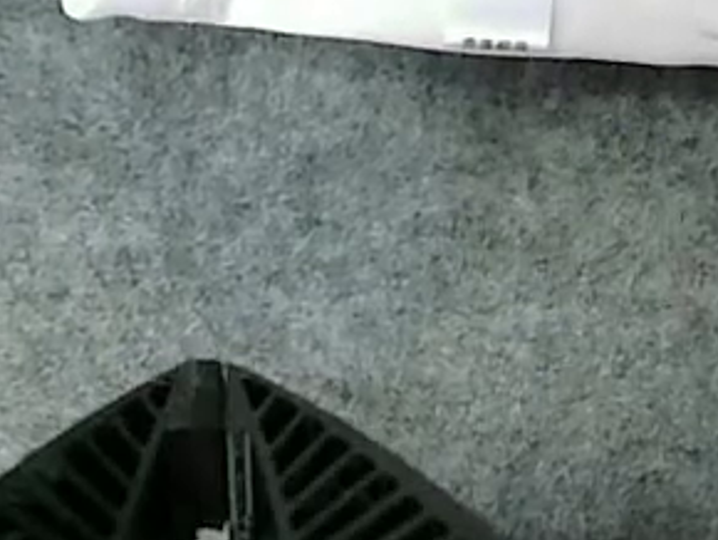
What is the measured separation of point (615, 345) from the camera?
0.189m

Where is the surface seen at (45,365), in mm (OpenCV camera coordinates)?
(-52, 16, 183)

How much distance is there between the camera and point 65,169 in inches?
6.80

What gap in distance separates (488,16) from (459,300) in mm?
47

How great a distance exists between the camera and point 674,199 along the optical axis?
181 millimetres

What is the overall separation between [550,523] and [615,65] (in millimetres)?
79

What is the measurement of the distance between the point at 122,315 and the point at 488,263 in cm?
6.0

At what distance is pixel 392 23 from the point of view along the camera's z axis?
0.536 ft

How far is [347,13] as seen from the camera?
0.534 ft

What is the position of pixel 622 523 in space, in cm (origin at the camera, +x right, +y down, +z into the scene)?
(4.5, 4.3, 20.0)

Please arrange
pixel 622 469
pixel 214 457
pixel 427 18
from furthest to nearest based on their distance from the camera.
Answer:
pixel 622 469
pixel 427 18
pixel 214 457

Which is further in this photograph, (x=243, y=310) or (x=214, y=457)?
(x=243, y=310)

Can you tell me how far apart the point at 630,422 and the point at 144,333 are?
82 millimetres

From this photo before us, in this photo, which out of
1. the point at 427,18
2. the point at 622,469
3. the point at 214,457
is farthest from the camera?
the point at 622,469

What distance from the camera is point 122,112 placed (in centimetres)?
17.0

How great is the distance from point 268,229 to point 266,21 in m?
0.034

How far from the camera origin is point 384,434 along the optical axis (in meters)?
0.191

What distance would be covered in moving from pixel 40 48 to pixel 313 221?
0.050 metres

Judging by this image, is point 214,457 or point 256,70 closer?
point 214,457

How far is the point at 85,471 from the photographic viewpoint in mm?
113

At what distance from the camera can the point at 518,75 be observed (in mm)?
173

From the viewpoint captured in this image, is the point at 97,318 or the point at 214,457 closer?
the point at 214,457

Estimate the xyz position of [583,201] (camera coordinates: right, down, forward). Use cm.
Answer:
(3.5, -1.1, 18.0)
